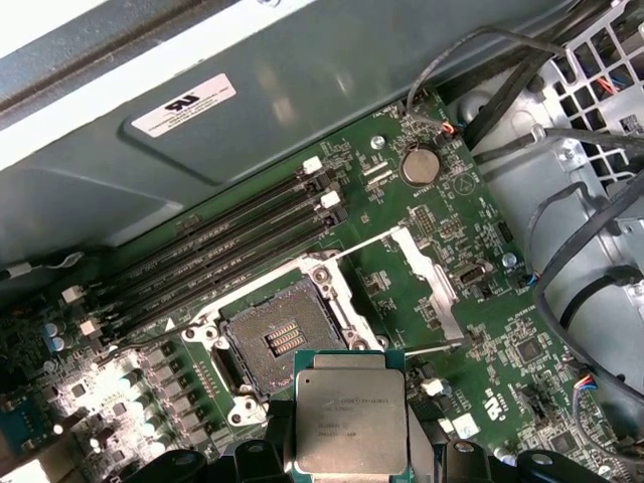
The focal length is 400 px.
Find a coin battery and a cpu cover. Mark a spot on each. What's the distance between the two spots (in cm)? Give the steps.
Coin battery: pixel (420, 165), depth ~ 22.1 cm
Cpu cover: pixel (432, 287), depth ~ 22.6 cm
Gap in the image plane ~ 6.9 cm
Depth gap = 22.6 - 22.1 = 0.5 cm
Distance = sqrt(gap in the image plane**2 + depth gap**2) = sqrt(6.9**2 + 0.5**2) = 6.9 cm
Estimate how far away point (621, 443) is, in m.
0.227
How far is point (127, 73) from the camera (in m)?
0.079
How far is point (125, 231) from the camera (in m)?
0.221
